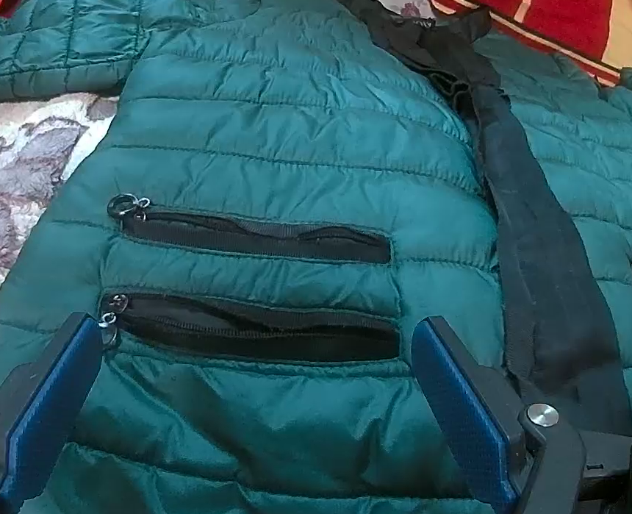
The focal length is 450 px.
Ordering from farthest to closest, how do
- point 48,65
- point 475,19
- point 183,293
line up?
point 475,19
point 48,65
point 183,293

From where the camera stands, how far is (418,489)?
0.13 m

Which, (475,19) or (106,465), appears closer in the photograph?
(106,465)

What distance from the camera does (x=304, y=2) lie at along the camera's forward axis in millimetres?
394

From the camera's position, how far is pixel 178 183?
0.20m

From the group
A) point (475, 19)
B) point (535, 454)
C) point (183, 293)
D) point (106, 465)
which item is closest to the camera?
point (535, 454)

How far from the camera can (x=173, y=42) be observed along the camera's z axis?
10.44 inches

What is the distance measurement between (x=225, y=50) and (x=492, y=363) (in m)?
0.24

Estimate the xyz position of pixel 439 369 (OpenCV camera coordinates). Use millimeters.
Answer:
(29, 27, 103)

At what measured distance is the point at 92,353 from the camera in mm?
103

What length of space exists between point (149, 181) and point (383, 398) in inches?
5.34

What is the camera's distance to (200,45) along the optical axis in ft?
0.88

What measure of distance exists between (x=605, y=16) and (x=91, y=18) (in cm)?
59.8

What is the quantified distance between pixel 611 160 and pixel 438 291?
0.21 metres

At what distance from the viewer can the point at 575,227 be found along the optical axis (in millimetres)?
212

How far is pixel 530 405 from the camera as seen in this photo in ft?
0.27

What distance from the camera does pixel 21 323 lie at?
145 millimetres

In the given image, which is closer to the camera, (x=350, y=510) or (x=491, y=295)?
(x=350, y=510)

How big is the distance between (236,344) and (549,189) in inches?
7.50

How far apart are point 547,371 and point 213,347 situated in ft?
0.43

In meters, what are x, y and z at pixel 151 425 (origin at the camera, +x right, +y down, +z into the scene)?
(-0.051, 0.056, 0.133)

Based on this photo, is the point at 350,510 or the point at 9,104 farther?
the point at 9,104

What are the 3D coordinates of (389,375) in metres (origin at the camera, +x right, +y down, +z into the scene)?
(0.025, 0.040, 0.149)
